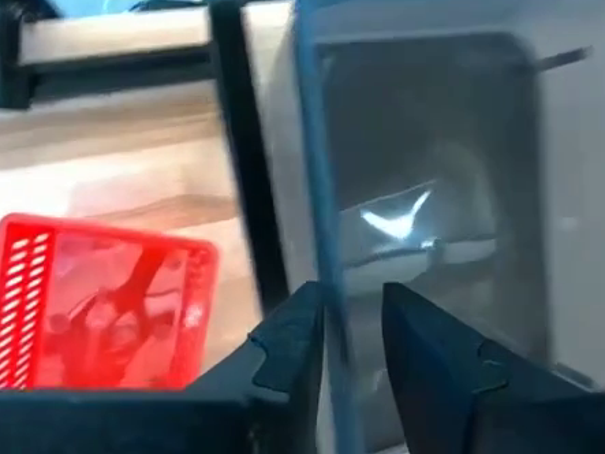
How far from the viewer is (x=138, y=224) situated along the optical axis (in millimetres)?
301

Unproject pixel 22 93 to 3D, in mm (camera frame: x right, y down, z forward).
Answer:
(-165, -79, 265)

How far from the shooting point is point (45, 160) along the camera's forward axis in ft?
0.932

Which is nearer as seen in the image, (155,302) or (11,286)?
(11,286)

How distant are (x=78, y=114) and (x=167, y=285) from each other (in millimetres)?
125

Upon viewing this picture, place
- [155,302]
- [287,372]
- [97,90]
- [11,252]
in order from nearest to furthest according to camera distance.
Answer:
[287,372]
[11,252]
[97,90]
[155,302]

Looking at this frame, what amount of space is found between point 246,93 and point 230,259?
16.7cm

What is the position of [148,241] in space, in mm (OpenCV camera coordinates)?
(-102, 9, 296)

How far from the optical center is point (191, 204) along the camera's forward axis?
308mm

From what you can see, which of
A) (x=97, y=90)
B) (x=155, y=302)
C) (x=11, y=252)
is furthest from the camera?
(x=155, y=302)

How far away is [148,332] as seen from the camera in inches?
12.30

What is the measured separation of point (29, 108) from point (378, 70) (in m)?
0.235

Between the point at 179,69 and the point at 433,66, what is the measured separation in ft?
0.655

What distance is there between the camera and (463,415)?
0.061 m

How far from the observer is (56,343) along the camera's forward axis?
0.298m

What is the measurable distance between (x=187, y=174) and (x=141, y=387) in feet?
0.504

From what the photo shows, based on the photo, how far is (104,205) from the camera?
0.295 metres

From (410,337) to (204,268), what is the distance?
0.797 feet

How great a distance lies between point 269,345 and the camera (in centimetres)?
7.2

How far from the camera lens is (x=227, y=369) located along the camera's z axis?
64 millimetres

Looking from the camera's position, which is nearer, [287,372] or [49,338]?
[287,372]

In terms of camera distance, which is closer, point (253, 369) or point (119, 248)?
point (253, 369)

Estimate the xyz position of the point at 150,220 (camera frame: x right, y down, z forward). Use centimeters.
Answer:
(-10.2, -0.4, 30.3)
